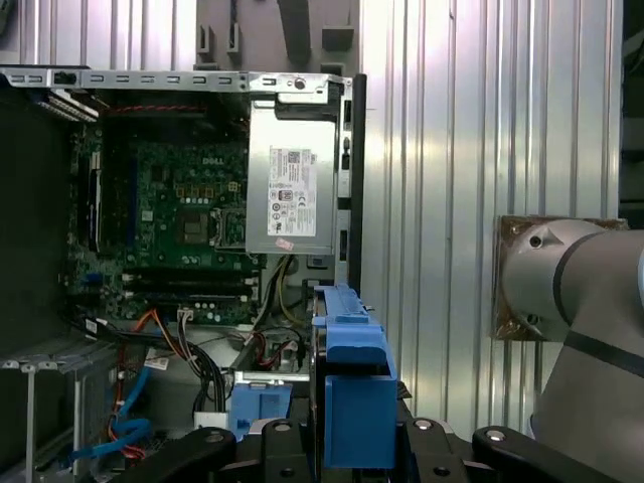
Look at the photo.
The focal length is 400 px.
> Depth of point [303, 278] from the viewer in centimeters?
50
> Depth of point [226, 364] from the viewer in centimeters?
52
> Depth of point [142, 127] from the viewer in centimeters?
38
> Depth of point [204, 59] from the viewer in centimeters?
50
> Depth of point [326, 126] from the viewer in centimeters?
35
